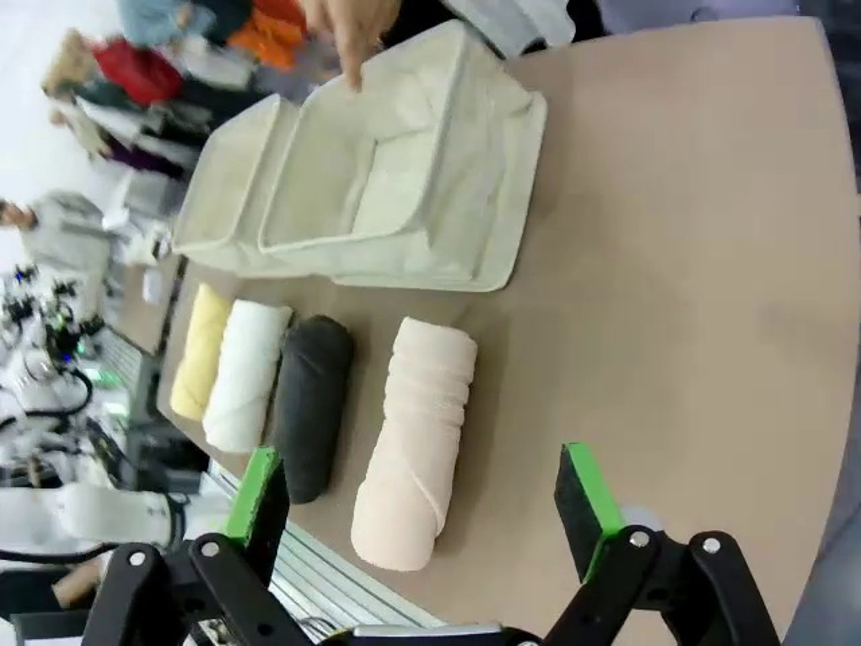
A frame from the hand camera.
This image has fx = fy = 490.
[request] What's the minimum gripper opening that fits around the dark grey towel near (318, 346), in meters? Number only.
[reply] 0.074
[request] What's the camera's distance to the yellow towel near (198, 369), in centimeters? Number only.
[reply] 73.9
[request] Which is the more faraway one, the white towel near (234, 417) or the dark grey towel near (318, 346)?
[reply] white towel
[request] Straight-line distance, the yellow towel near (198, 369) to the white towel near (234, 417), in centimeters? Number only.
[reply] 17.9
